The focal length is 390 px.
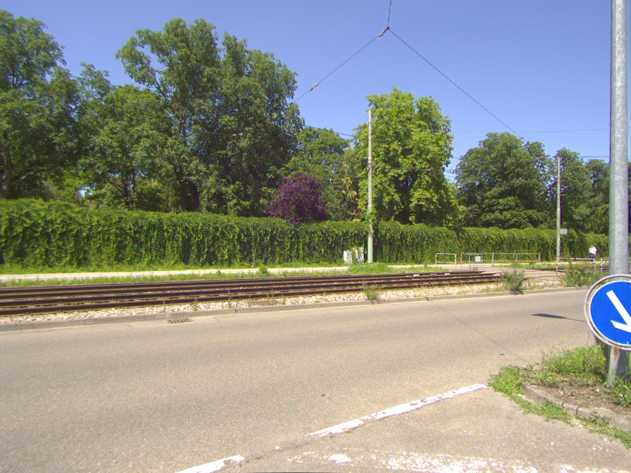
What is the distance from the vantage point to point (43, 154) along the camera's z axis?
24.2 m

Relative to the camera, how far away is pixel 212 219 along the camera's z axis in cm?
2134

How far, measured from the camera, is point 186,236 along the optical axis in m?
20.5

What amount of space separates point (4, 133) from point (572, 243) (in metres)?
52.5

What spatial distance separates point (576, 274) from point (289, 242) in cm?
1458

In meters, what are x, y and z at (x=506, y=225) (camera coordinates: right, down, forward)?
(21.28, -1.18, 44.51)

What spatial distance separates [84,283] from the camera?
12657mm

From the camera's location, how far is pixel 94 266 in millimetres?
17583

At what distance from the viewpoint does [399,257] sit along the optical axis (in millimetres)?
29684

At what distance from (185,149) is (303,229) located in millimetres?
9885

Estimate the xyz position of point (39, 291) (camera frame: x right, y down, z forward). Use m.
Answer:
(-7.88, 1.52, 10.66)

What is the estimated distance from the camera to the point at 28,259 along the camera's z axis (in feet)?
54.1

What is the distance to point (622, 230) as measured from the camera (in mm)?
58720

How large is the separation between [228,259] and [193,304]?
1355cm

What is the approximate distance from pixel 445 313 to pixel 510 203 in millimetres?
40392

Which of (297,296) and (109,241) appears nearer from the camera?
(297,296)

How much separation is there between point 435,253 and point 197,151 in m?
20.3

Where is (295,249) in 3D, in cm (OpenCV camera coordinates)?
(-125, 77, 2447)

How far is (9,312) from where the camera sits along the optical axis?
7924 millimetres

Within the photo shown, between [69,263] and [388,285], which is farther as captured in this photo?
[69,263]

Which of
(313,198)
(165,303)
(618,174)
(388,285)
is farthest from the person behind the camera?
(618,174)

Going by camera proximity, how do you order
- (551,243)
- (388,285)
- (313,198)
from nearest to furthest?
(388,285) → (313,198) → (551,243)

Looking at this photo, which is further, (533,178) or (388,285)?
(533,178)
